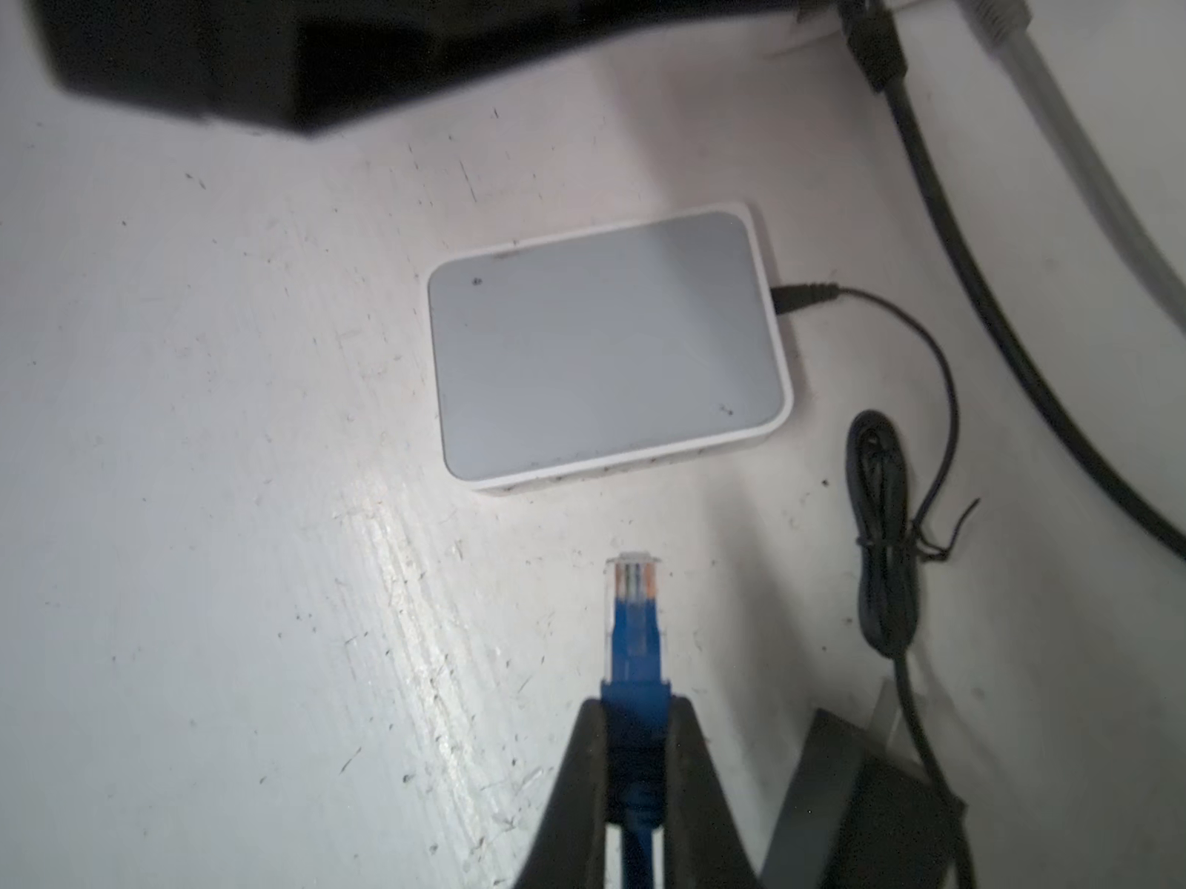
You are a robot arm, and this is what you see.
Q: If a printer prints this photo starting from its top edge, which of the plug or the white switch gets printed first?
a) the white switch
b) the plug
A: a
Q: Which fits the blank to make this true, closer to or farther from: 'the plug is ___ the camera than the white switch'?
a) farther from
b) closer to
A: b
